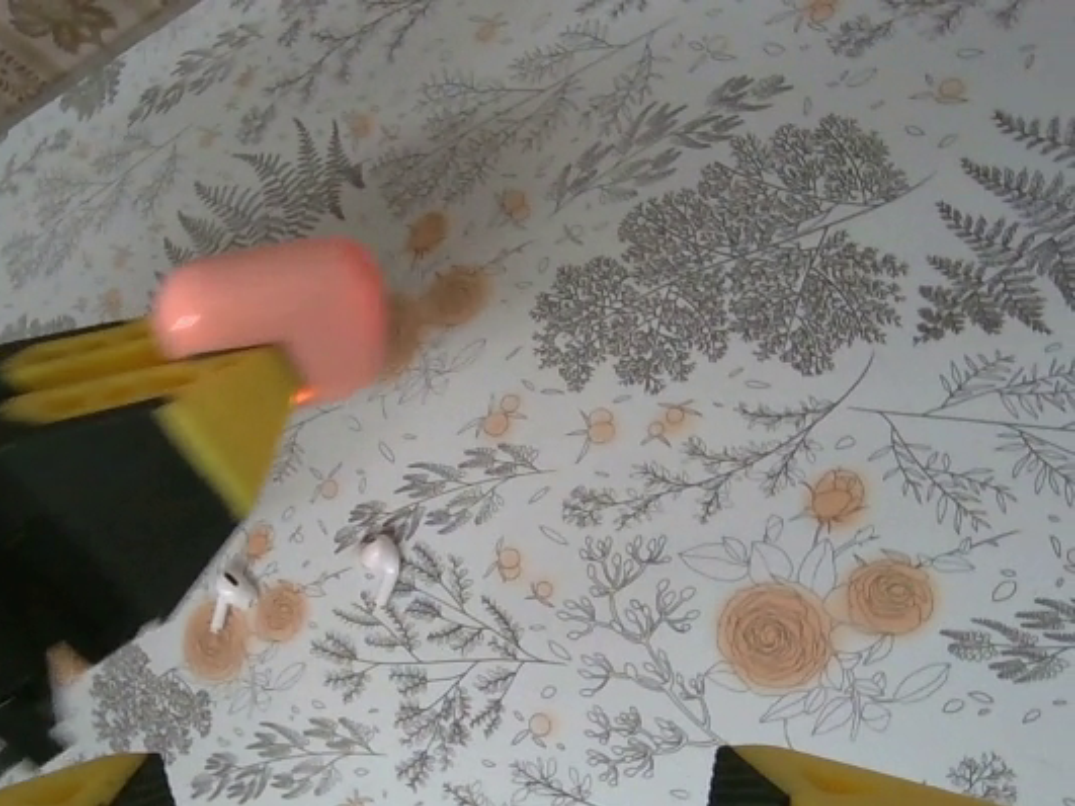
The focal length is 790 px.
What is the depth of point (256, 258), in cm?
19.8
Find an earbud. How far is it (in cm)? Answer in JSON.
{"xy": [379, 555], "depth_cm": 35.4}
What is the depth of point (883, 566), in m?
0.28
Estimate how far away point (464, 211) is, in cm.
38.1
